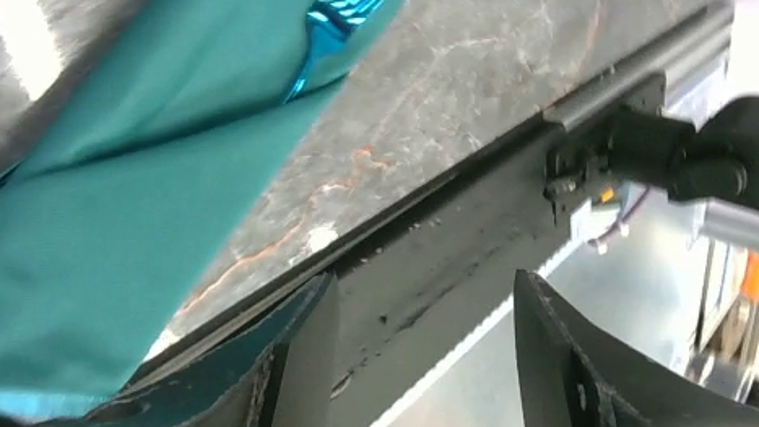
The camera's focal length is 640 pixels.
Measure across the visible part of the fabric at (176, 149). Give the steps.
Actual span ≈ 8.2 cm
Edges: (84, 82), (251, 204)
Span in pixels = sqrt((251 - 84)^2 + (204 - 82)^2) = 207 px
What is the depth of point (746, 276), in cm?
113.6
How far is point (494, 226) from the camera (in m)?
0.455
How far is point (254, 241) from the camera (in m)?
0.297
